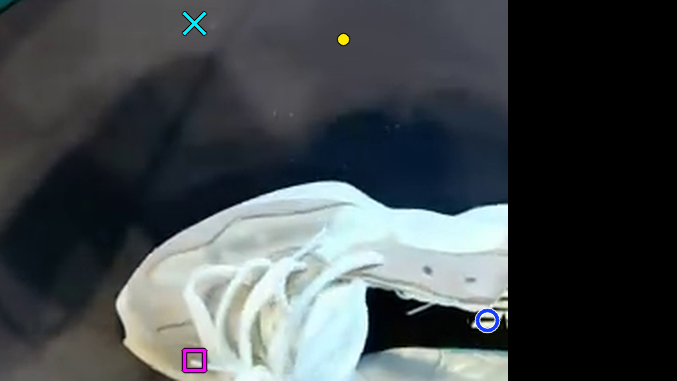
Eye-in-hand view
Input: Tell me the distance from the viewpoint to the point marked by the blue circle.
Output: 164 millimeters.
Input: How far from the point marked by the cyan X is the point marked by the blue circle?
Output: 251 millimeters.
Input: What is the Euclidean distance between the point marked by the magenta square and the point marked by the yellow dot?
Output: 197 millimeters.
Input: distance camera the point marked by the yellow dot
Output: 211 millimeters.
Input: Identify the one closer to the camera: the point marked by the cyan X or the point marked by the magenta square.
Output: The point marked by the magenta square.
